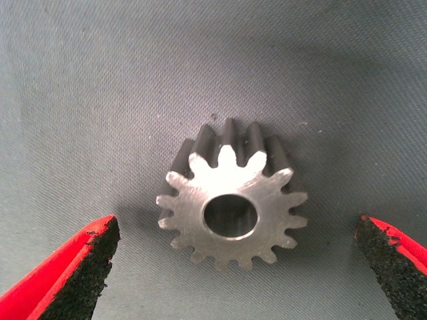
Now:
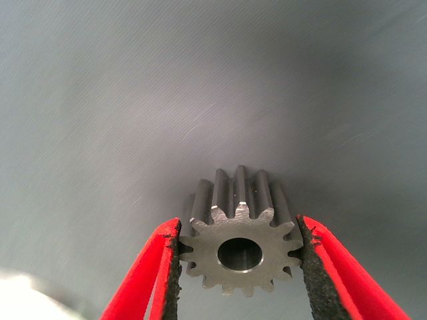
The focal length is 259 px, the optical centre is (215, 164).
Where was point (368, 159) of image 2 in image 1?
[357, 146]
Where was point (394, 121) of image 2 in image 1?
[381, 98]
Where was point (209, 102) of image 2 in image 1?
[165, 99]
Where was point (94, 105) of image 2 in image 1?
[49, 115]
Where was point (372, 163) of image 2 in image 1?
[363, 150]
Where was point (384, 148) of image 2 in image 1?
[374, 131]
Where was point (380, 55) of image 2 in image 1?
[351, 21]
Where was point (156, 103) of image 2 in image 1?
[111, 106]
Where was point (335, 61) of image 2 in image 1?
[298, 36]
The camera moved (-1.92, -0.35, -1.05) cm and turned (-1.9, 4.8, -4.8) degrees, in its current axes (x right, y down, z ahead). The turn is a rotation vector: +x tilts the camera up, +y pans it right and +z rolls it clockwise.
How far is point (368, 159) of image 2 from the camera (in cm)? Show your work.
Same point in image 1: (357, 146)
Lens distortion: small
Corrected for the turn = (357, 146) rotated by (1.9, -4.8, 4.8) degrees = (332, 149)
Disparity in x = 332 - 368 = -36 px
Pixels from centre = 332 - 215 = 117 px
Depth = (focal length * move right - pixels from centre * move ahead) / disparity = (259 * (-1.92) - 117 * (-1.05)) / (-36) = (-497.28 - (-122.85)) / (-36) = -374.43 / (-36) = 10.4 cm
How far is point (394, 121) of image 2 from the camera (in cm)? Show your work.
Same point in image 1: (381, 98)
Lens distortion: small
Corrected for the turn = (381, 98) rotated by (1.9, -4.8, 4.8) degrees = (358, 105)
Disparity in x = 358 - 394 = -36 px
Pixels from centre = 358 - 215 = 143 px
Depth = (focal length * move right - pixels from centre * move ahead) / disparity = (259 * (-1.92) - 143 * (-1.05)) / (-36) = (-497.28 - (-150.15)) / (-36) = -347.13 / (-36) = 9.6 cm
